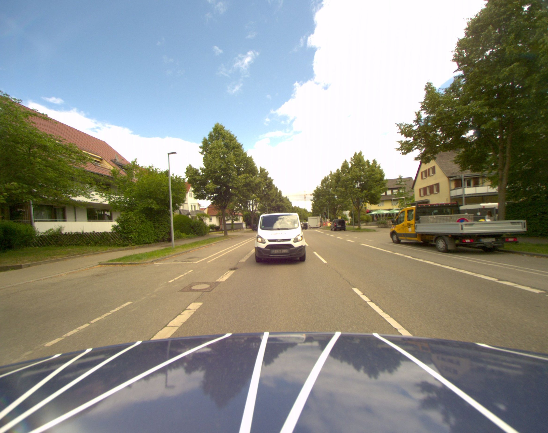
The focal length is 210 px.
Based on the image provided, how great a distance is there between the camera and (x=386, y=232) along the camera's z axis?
25.4m

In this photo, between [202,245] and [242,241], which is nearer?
[202,245]

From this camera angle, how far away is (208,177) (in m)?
22.4

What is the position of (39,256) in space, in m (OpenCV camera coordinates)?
(-11.52, 1.98, 9.88)

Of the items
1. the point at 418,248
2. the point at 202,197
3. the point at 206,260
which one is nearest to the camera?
the point at 206,260

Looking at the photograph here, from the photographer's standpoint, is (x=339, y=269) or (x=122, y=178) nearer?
(x=339, y=269)

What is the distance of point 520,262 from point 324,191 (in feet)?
122

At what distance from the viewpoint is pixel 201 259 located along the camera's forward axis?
1016 cm

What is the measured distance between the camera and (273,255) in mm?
8075

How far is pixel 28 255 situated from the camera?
400 inches

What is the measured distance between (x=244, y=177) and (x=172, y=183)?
7.71 m

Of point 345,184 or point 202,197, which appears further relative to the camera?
point 345,184

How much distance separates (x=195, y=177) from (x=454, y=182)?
3180 centimetres

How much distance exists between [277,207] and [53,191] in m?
58.9

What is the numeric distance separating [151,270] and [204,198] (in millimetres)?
17408

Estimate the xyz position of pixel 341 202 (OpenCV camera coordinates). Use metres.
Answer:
(14.23, -2.80, 45.79)

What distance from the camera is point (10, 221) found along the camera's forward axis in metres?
14.0

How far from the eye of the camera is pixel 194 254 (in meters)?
12.0

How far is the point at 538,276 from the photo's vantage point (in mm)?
5949

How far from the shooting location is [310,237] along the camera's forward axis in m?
22.7

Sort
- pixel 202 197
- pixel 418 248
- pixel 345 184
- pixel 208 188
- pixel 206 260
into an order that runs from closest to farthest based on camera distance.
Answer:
pixel 206 260
pixel 418 248
pixel 208 188
pixel 202 197
pixel 345 184

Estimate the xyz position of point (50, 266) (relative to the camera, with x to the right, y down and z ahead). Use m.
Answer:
(-9.40, 2.09, 8.49)

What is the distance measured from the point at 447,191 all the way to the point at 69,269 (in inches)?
1485
